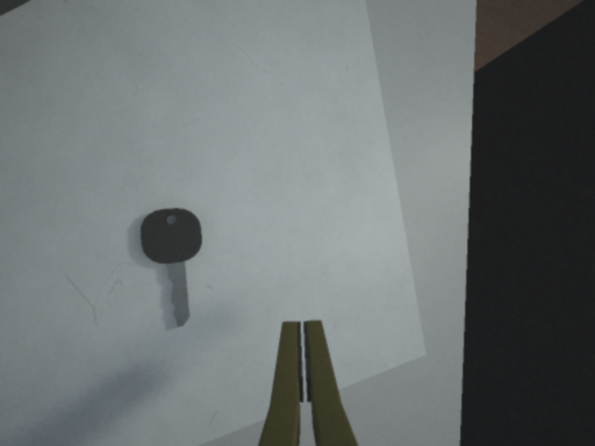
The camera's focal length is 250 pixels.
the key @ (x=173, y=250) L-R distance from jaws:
Left by 5.1cm
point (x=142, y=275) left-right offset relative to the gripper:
Left by 6.3cm
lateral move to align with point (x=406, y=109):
Right by 6.4cm
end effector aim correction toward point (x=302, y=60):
Right by 0.2cm, then up by 9.6cm
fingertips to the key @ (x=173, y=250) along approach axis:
2.4cm
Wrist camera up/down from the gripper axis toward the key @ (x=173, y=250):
Up
